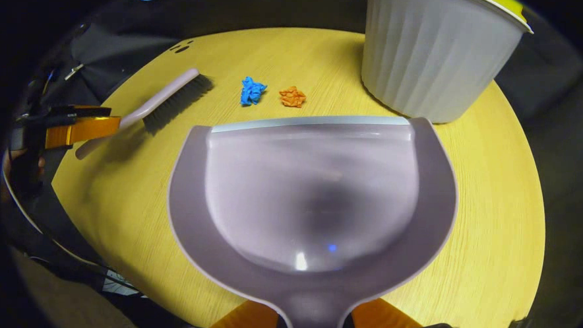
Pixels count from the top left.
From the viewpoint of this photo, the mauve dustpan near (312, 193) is 16.7cm away.
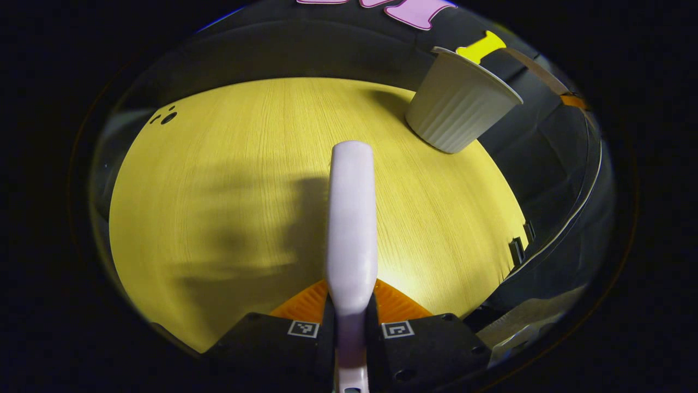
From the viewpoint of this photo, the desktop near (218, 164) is 20.8cm away.
